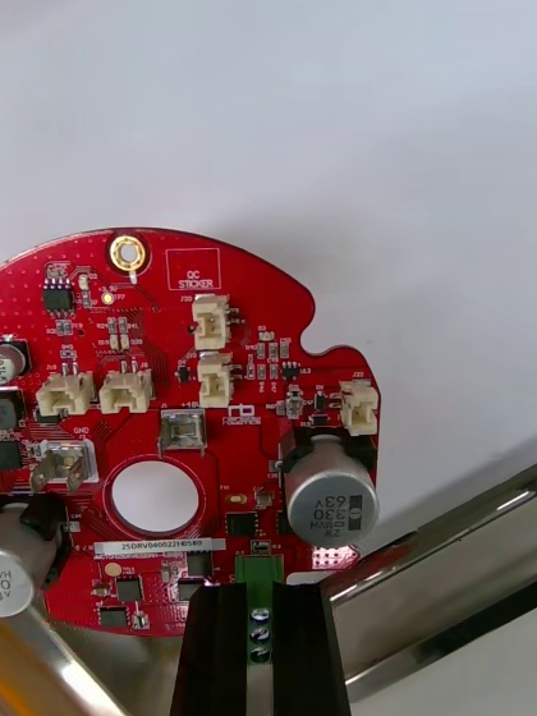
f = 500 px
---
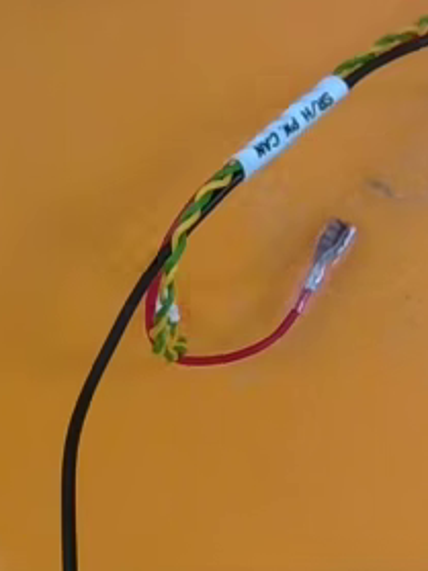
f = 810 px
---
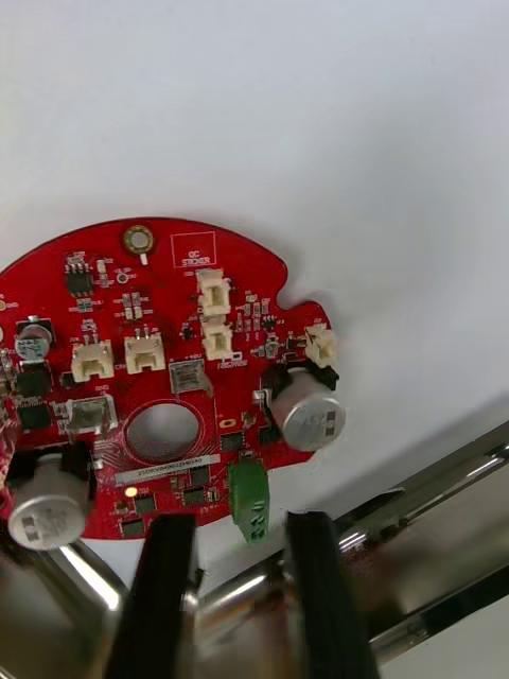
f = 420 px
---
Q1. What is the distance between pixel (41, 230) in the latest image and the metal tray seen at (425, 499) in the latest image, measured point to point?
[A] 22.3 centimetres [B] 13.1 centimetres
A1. B

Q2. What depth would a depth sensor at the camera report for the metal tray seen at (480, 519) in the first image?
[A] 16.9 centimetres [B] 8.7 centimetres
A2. A

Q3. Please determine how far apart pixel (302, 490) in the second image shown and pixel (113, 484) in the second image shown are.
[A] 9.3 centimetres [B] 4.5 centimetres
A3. B

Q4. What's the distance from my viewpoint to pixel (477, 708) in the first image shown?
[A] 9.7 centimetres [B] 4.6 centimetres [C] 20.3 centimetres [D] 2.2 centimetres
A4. C

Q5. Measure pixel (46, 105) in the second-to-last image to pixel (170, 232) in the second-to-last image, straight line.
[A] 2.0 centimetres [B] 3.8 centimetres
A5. B

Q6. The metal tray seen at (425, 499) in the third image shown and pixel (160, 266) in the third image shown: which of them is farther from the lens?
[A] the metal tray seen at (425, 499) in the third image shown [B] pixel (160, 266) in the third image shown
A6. A

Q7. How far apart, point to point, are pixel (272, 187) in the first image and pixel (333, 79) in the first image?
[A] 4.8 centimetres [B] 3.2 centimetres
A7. B

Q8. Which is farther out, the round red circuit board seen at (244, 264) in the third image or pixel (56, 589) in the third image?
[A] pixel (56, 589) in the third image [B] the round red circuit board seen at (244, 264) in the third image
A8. A

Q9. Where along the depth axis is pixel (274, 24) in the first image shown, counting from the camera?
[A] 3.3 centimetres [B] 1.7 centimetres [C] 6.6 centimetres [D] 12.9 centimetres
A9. D

